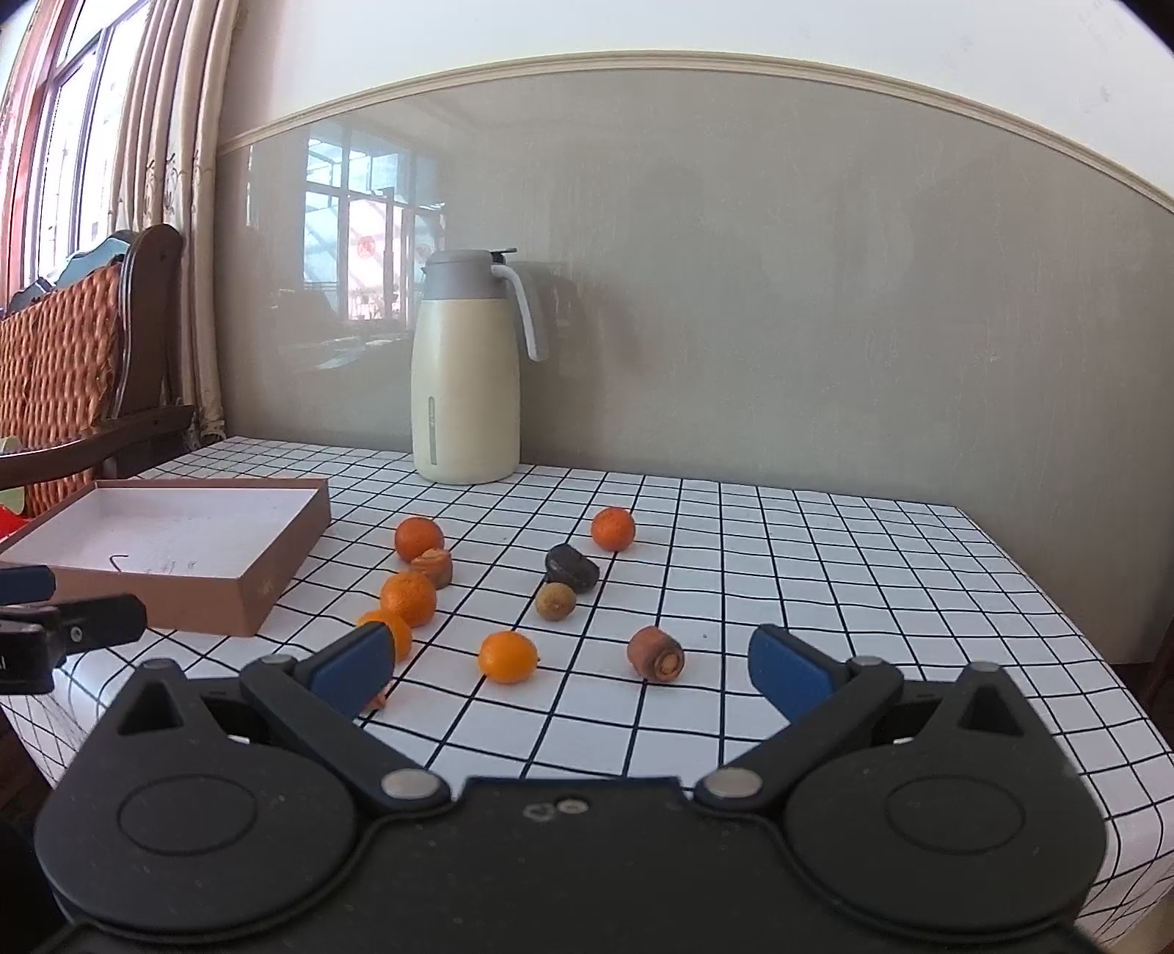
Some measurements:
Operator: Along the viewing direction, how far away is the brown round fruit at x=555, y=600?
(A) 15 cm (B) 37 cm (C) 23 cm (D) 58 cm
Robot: B
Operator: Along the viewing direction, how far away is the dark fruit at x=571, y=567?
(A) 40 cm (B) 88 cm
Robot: A
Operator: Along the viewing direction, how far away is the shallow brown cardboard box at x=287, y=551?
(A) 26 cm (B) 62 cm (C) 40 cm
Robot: C
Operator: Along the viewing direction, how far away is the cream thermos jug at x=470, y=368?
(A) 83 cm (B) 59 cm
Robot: B
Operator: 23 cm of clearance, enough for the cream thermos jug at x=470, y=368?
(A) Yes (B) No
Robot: A
